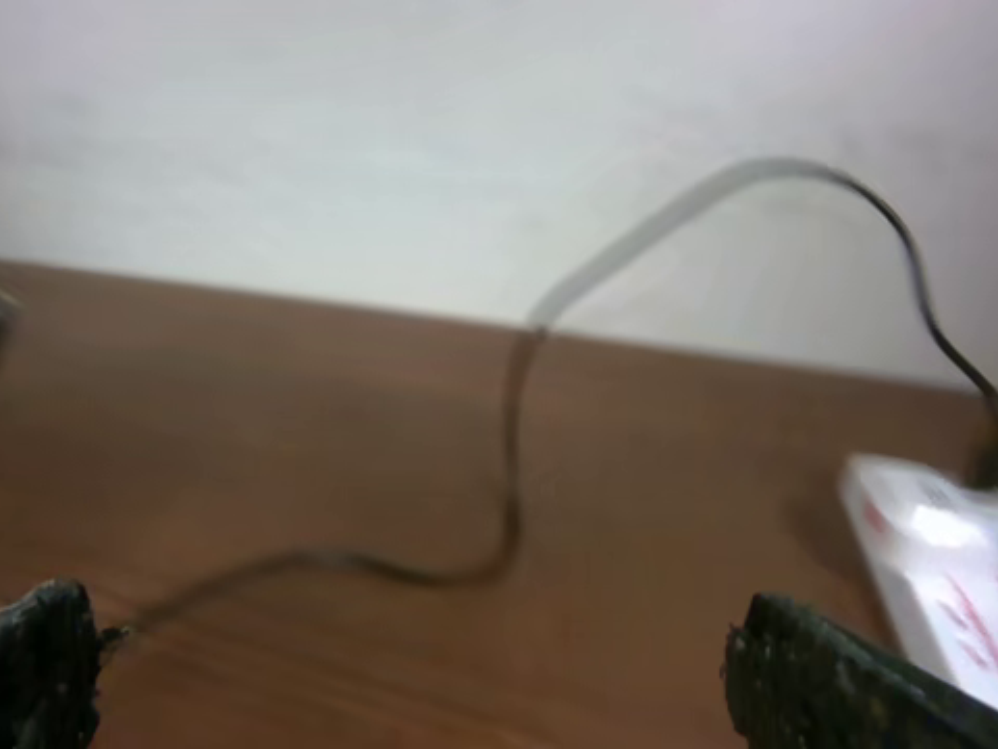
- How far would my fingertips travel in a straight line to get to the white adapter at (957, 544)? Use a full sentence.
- The distance from the fingertips to the white adapter at (957, 544) is 0.327 m.
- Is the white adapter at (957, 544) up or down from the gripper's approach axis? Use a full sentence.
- In gripper coordinates, the vertical direction toward the white adapter at (957, 544) is down.
